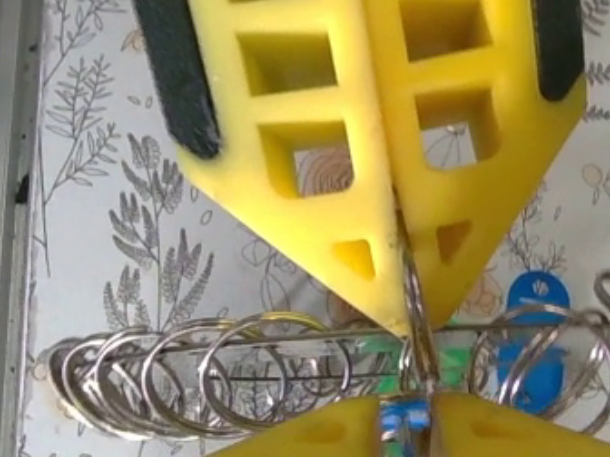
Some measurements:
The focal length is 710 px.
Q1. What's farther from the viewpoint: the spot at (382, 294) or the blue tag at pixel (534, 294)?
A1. blue tag at pixel (534, 294)

